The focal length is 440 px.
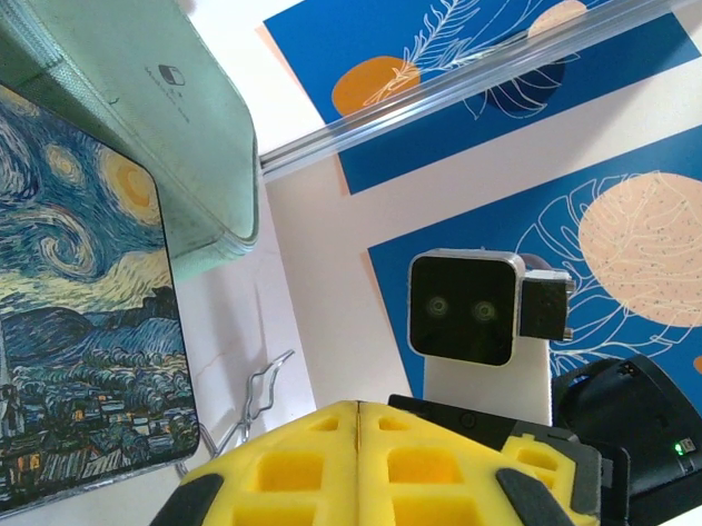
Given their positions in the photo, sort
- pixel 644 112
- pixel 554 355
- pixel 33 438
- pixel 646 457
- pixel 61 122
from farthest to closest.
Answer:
1. pixel 644 112
2. pixel 554 355
3. pixel 61 122
4. pixel 646 457
5. pixel 33 438

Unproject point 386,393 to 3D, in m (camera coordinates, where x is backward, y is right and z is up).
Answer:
(-0.685, 0.056, -0.204)

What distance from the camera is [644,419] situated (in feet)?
0.65

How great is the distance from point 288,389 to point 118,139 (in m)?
0.38

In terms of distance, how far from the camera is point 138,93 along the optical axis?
0.30m

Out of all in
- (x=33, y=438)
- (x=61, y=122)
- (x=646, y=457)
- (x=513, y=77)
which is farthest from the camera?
(x=513, y=77)

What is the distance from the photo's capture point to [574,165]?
0.71 metres

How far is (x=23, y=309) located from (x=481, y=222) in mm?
664

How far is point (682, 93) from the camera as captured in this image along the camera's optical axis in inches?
27.32

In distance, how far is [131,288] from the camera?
225mm

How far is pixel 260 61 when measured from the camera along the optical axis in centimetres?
65.5

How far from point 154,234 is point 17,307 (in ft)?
0.34

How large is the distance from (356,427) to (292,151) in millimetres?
808

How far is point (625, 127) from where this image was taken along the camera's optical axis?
705mm

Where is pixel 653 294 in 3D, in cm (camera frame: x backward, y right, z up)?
(-62.6, 43.8, -4.5)

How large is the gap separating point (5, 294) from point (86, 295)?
0.04 m

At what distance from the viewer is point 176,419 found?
0.727 feet

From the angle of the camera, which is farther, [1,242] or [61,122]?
[61,122]

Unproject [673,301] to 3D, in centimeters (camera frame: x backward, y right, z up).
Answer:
(-61.7, 46.0, -5.6)

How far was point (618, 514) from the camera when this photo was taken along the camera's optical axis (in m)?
0.15

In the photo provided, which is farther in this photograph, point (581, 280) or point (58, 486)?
point (581, 280)

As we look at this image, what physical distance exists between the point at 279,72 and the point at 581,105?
0.51 m

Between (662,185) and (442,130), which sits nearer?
(662,185)
